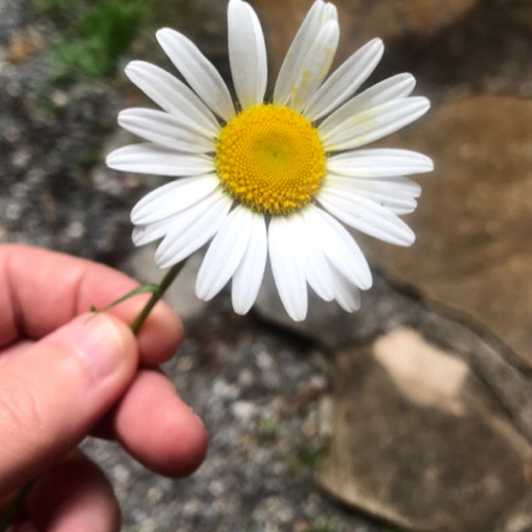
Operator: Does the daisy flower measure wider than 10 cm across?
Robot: No
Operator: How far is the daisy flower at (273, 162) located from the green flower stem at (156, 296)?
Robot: They're about 2.7 cm apart.
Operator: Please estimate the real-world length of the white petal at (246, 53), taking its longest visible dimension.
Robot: I'd guess 1.6 cm.
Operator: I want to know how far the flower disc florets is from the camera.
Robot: Looks like 16.8 cm.
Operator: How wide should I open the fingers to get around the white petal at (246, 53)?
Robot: I'd estimate 0.5 cm.
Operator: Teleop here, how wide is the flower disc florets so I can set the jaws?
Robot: Maybe 1.7 cm.
